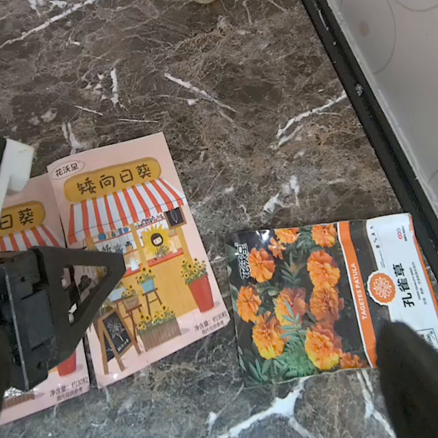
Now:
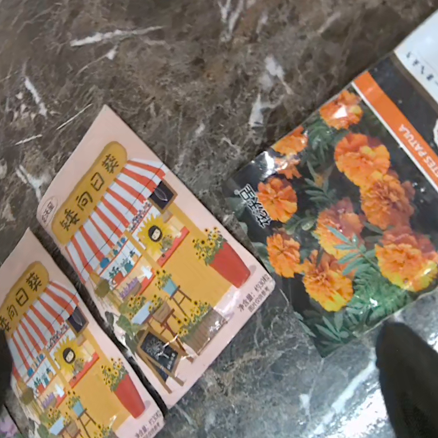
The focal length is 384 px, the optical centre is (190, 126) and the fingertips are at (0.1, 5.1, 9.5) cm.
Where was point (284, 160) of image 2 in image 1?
[276, 242]
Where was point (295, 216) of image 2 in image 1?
[267, 282]
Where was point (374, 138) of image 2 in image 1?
[335, 262]
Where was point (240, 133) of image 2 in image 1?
[254, 209]
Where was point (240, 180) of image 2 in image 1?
[242, 238]
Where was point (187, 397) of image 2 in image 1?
[119, 380]
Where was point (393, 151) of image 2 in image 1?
[342, 276]
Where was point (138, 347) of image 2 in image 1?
[100, 319]
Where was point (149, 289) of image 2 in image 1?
[129, 279]
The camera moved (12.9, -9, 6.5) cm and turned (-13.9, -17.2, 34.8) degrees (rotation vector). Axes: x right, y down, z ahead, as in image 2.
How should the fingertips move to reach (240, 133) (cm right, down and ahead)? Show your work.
Same point in image 1: (254, 209)
Lens distortion: small
Without the rotation = (254, 209) rotated by (13.9, 17.2, -34.8) degrees = (387, 30)
Shift in x = 387 - 240 = 147 px
Pixels from centre = 387 - 190 = 197 px
Depth = (focal length × move right - pixels from centre × move ahead) / shift = (384 × 12.9 - 197 × 6.5) / 147 = (4953.6 - 1280.5) / 147 = 3673.1 / 147 = 25.0 cm
Right of the camera = (x - centre x) × depth / focal length = (240 - 190) × 25.0 / 384 = 3.3 cm
Down from the camera = (y - centre y) × depth / focal length = (133 - 126) × 25.0 / 384 = 0.5 cm
From the fingertips = (right, down, depth) - fingertips = (3.3, 0.5, 25.0) - (0.1, 5.1, 9.5) = (3.2, -4.6, 15.5) cm
If I closed now, would that point be between the fingertips? no
